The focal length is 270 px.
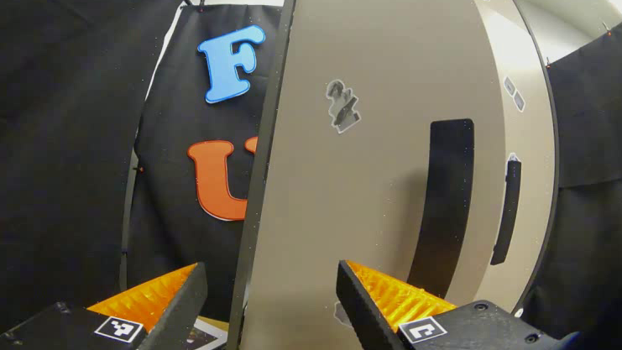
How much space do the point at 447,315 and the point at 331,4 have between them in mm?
361

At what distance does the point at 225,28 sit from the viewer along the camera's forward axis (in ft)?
2.930

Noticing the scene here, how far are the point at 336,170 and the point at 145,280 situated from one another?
0.892m

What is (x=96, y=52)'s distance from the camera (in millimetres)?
488

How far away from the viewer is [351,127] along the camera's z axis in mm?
247

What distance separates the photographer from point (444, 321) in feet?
0.250

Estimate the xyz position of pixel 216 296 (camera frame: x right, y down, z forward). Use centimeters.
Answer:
(-29.3, 46.6, 76.5)

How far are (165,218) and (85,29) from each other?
0.707 m

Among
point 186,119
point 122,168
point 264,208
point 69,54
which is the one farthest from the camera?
point 186,119

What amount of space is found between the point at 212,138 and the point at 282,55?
595 millimetres

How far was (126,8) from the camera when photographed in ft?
1.741

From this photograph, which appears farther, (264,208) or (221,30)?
(221,30)

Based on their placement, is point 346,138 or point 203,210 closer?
point 346,138

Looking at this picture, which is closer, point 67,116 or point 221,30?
point 67,116

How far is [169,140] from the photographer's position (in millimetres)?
798

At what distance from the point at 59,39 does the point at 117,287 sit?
2.993 feet

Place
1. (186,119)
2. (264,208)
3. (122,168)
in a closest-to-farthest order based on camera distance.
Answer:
(264,208)
(122,168)
(186,119)

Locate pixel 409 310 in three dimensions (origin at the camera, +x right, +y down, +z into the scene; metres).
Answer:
(0.043, 0.066, 0.095)

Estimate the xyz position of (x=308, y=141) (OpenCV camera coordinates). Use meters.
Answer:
(-0.002, -0.039, 0.273)

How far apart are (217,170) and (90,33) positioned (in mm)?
628

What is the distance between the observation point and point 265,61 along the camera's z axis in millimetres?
877

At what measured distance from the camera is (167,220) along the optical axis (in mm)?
769

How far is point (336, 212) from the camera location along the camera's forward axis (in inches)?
9.65
